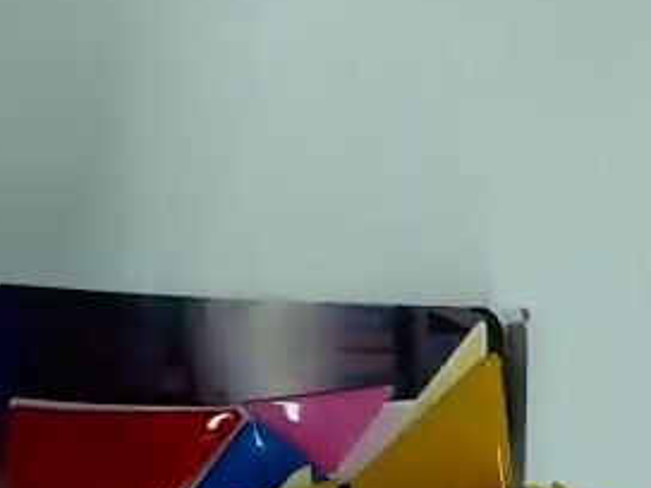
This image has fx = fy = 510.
Between pixel <388, 386> and pixel <436, 226>, the greater distance from the camera belongs to pixel <436, 226>.
In this image, the depth of pixel <307, 319> is roughly 125 mm.
Of pixel <443, 104> and pixel <173, 381>, the one sitting further away is pixel <443, 104>.
